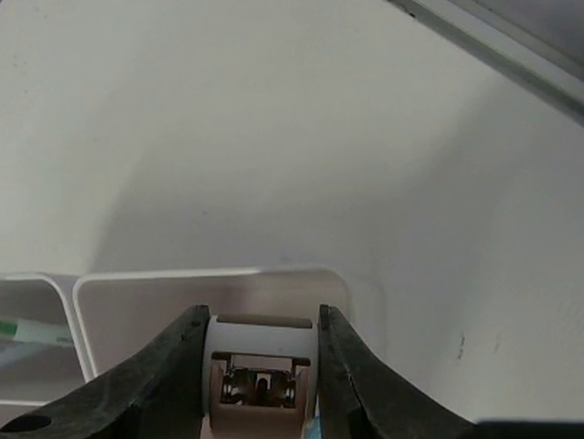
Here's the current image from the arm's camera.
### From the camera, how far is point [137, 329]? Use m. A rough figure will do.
0.22 m

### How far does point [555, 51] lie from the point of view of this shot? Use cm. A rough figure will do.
31 cm

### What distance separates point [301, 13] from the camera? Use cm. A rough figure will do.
33 cm

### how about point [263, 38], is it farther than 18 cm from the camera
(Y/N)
Y

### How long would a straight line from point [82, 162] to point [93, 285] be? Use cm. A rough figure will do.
18 cm

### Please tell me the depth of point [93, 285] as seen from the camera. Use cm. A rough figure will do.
19 cm

